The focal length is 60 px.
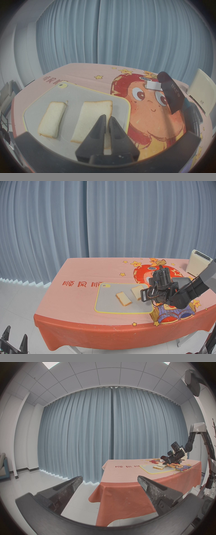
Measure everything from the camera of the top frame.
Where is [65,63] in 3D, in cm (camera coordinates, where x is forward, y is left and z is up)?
(115.7, 102.7, 55.6)

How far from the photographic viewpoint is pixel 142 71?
0.351 metres

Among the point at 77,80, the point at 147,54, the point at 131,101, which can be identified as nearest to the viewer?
the point at 131,101

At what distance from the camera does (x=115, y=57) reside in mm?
839

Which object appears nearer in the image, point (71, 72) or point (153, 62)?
point (71, 72)

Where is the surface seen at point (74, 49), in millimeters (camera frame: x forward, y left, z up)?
(936, 663, 726)

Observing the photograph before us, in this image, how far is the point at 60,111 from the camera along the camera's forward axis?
0.290ft

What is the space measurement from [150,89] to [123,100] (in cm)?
12.1

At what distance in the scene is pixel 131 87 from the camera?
18.7 cm

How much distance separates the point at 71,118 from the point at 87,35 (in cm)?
109.5

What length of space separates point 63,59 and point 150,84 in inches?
65.43

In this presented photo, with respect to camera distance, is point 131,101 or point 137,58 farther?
point 137,58

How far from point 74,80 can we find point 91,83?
79 mm

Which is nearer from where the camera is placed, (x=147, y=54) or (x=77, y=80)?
(x=77, y=80)

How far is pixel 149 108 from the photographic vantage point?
118 mm

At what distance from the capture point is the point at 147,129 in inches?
3.15

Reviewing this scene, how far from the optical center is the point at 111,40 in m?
0.699

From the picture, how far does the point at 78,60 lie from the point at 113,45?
2.437 feet

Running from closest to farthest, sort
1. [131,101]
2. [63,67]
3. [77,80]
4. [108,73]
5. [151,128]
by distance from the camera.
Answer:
[151,128] < [131,101] < [77,80] < [108,73] < [63,67]

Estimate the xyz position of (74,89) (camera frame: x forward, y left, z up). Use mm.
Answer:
(162, 102, -9)

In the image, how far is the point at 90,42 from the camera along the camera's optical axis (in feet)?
2.477

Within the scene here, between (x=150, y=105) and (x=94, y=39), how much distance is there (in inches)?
40.20

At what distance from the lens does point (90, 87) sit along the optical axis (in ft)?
0.591
